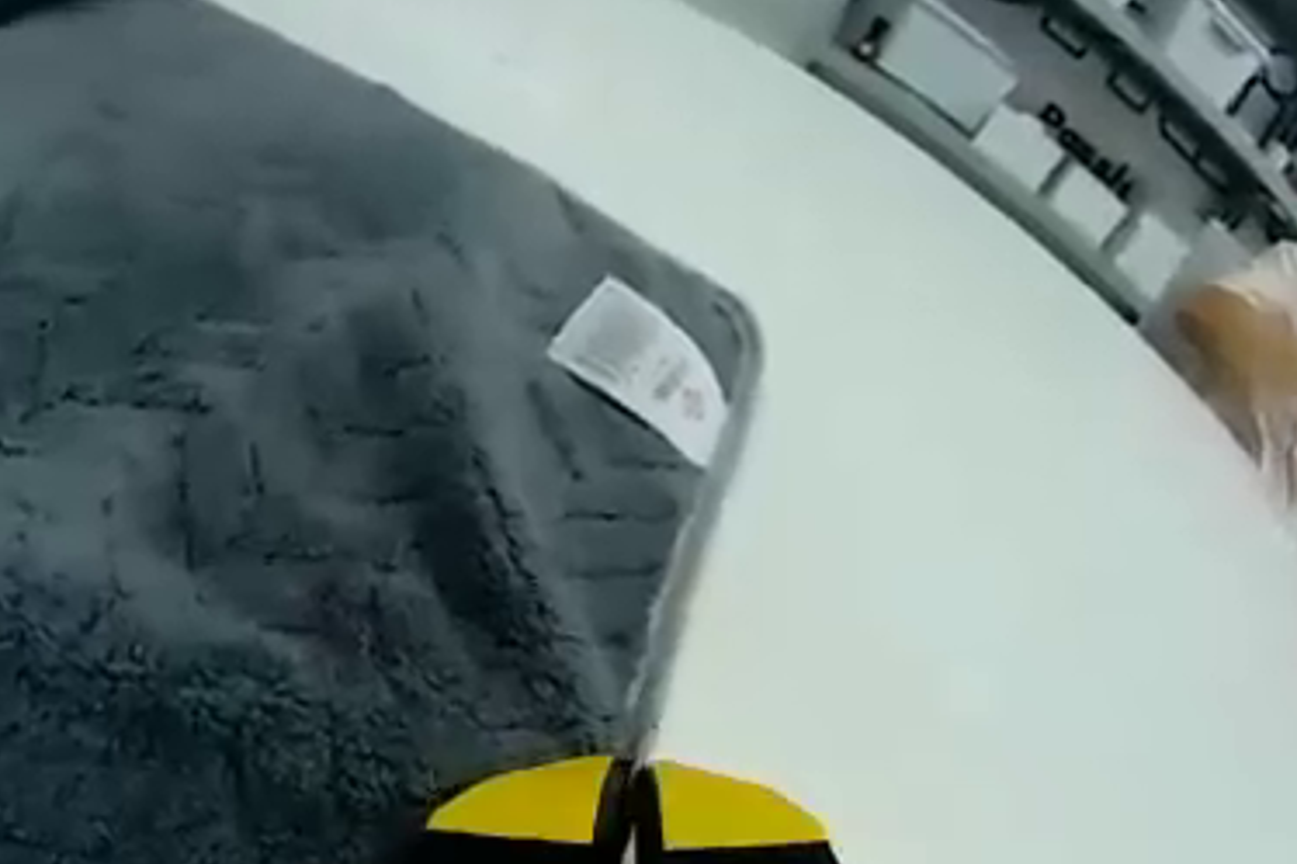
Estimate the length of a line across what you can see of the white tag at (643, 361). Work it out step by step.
Real size ≈ 4.9 cm
Edges: (576, 314), (723, 418)
Apparent size = √((723 − 576)² + (418 − 314)²) = 180 px
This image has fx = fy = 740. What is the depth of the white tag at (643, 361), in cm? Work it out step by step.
Distance = focal length × real size / apparent size = 740 × 4.9 / 180 = 20.1 cm
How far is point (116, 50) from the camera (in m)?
0.186
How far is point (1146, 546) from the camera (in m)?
0.310
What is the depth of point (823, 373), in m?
0.256
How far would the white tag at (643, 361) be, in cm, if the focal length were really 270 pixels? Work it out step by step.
Distance = focal length × real size / apparent size = 270 × 4.9 / 180 = 7.3 cm
